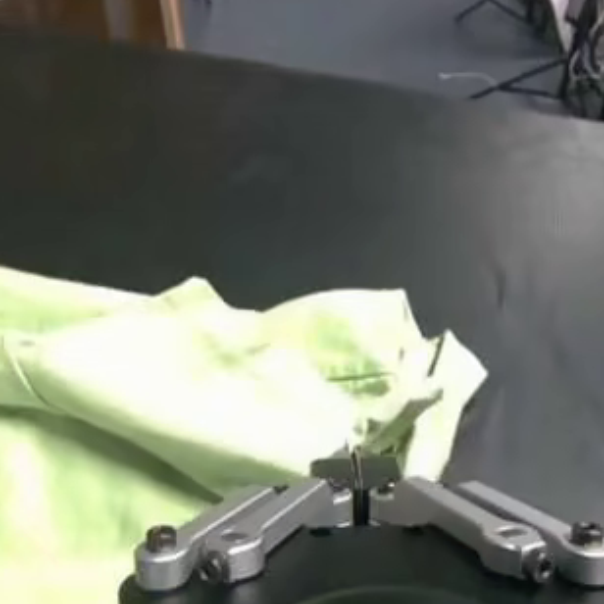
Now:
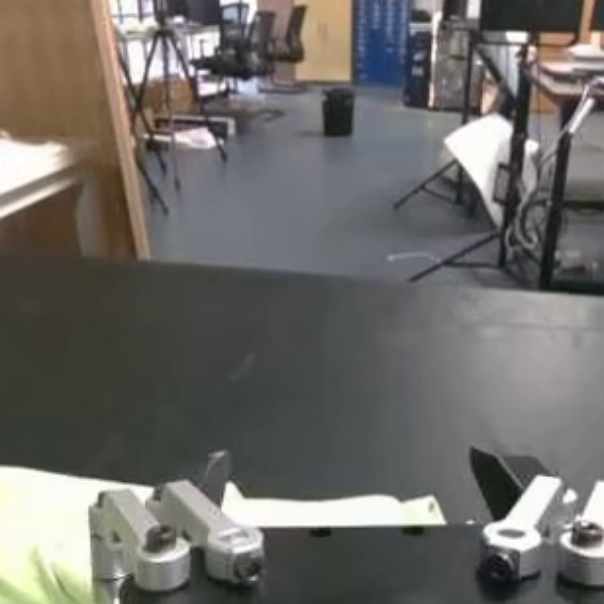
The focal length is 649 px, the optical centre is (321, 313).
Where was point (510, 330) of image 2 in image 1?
[541, 157]
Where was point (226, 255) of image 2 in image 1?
[269, 57]
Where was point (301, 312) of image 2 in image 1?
[321, 118]
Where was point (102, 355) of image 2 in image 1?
[110, 145]
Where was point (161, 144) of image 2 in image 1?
out of view
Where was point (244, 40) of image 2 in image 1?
out of view
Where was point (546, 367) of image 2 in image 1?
[572, 201]
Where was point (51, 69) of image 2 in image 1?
out of view
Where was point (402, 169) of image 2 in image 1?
out of view
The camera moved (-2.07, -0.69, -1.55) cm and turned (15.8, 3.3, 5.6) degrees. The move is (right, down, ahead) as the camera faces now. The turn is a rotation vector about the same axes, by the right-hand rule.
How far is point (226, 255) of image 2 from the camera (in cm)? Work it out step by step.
In image 1: (269, 57)
Lens distortion: small
Without the rotation = (269, 57) rotated by (-15.8, -3.3, -5.6) degrees = (221, 254)
Parallax in x = 221 − 226 = -5 px, too small to triangulate
Estimated depth ≈ 287.0 cm
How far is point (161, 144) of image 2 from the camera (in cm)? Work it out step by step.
In image 1: out of view, so can't triangulate
Estimated depth ≈ 470.1 cm
